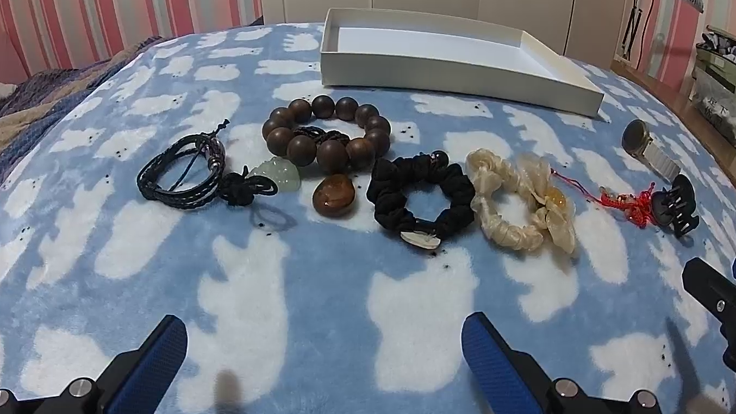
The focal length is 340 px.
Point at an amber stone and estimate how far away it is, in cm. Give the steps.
Location: (332, 199)
Edges: (312, 196), (355, 196)
Apparent span = 355 − 312 = 43 px
Actual span ≈ 2.4 cm
Distance = focal length × actual span ÷ apparent span = 340 × 2.4 ÷ 43 = 19.0 cm
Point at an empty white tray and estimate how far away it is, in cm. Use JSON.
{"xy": [452, 81], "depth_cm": 28.8}
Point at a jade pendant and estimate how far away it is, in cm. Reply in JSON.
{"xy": [274, 174], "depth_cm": 20.9}
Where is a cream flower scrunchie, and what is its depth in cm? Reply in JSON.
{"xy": [520, 201], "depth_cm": 19.3}
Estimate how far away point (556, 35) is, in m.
0.927
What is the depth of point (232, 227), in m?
0.185
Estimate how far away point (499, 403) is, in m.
0.078
